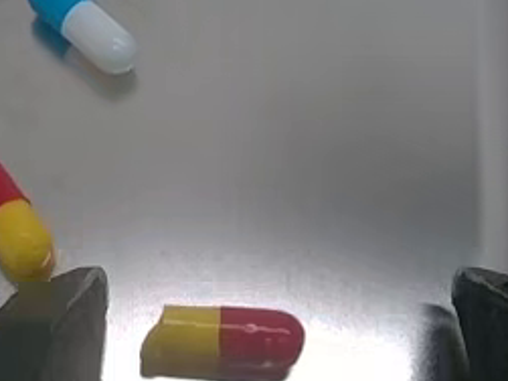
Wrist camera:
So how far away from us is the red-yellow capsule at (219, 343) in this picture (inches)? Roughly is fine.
Around 4 inches
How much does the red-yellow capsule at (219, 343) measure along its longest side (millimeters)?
Around 20 millimeters
